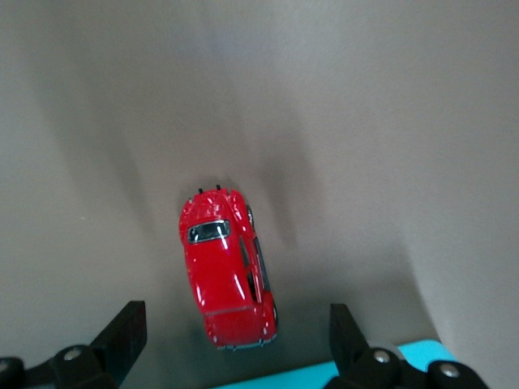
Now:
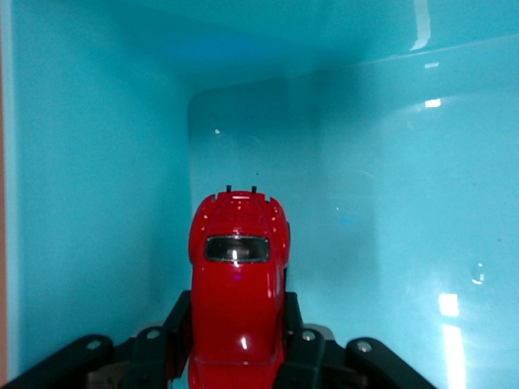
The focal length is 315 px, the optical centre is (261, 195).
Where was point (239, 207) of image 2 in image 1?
moved
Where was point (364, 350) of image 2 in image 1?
on the gripper
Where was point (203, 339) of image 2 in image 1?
moved
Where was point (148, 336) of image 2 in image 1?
on the gripper
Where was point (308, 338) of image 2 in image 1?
on the gripper
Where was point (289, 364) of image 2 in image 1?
on the gripper
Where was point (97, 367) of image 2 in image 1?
on the gripper
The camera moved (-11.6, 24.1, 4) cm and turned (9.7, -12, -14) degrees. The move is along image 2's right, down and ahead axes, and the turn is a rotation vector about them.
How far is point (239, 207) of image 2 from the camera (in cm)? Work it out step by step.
Same point in image 1: it moved, so can't triangulate
Estimated depth: about 14.6 cm
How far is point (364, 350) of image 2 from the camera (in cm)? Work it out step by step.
Same point in image 1: it moves with the camera, so can't triangulate
Estimated depth: about 10.5 cm
